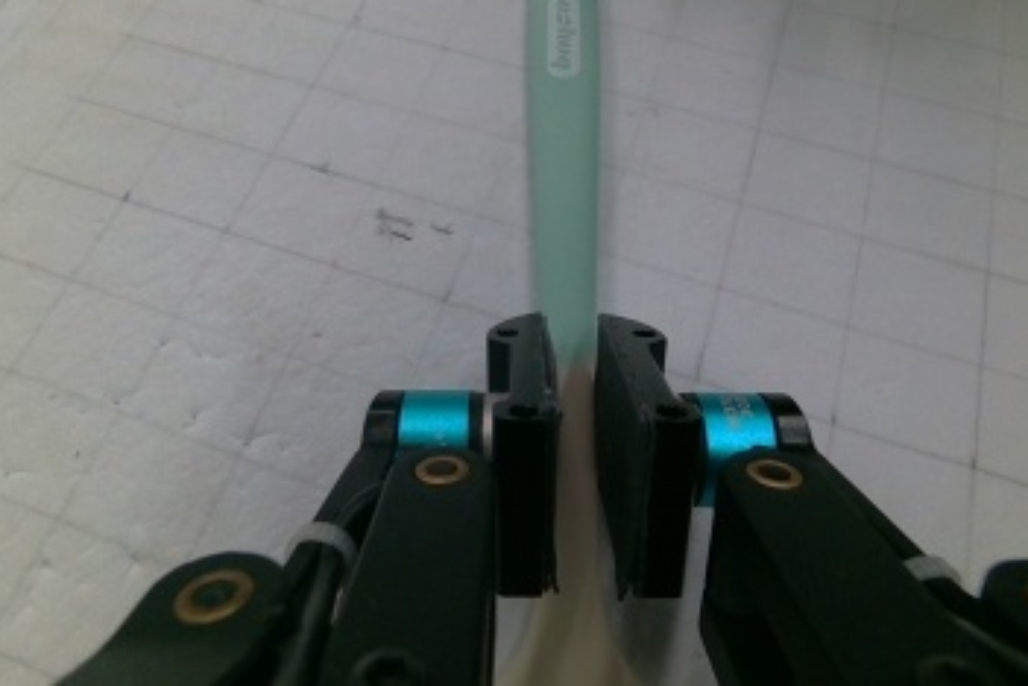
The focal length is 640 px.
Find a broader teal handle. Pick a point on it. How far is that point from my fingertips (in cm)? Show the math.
Where the fingertips would meet: at (569, 375), depth ≈ 11.2 cm
Broader teal handle: at (549, 121), depth ≈ 13.1 cm
Forward = object depth − fingertip depth = 13.1 − 11.2 = 1.9 cm
Right of the fingertips ≈ -0.2 cm
Down from the fingertips ≈ -5.1 cm
Distance = √(forward² + right² + down²) = √(1.9² + (-0.2)² + (-5.1)²) = 5.4 cm
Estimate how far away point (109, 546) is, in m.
0.102
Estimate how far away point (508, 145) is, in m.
0.131
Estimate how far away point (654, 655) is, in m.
0.084
